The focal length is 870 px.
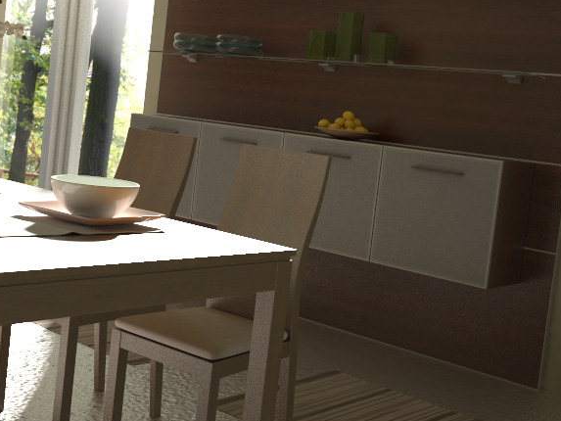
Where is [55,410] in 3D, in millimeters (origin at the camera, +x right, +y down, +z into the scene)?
(-719, 638, 2782)

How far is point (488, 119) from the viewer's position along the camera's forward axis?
13.8ft

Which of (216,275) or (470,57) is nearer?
(216,275)

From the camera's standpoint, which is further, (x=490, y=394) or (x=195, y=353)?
(x=490, y=394)

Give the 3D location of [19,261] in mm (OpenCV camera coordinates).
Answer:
(-508, 100, 1680)

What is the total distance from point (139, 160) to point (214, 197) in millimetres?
1684

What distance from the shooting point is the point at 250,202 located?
285 centimetres

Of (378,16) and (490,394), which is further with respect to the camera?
(378,16)

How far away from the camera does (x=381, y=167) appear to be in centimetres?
419

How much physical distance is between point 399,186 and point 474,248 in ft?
1.54

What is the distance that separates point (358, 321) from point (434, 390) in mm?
874

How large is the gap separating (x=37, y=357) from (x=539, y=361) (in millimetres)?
2254

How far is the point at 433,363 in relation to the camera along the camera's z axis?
14.2 ft

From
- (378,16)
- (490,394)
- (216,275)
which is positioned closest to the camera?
(216,275)

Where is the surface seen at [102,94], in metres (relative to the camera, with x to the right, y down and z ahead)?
(-1.30, -0.85, 6.28)

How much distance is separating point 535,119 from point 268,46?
1694 millimetres

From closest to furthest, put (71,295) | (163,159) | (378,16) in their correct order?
1. (71,295)
2. (163,159)
3. (378,16)

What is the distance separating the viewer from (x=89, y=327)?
13.8 ft

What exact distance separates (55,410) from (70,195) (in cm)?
92

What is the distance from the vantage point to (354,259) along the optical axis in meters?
4.71

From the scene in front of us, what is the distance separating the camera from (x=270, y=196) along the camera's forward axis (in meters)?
2.81

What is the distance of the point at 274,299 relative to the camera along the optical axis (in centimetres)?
221

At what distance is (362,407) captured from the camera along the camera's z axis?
3.52 meters
